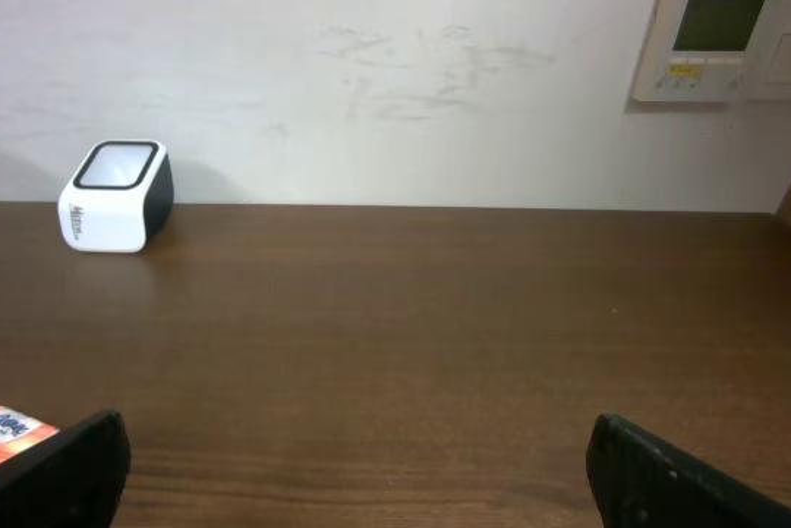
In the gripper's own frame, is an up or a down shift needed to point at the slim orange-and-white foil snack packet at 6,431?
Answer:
down
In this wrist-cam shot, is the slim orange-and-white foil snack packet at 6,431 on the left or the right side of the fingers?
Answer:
left
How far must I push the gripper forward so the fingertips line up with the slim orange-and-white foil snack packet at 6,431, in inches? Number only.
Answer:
5.1
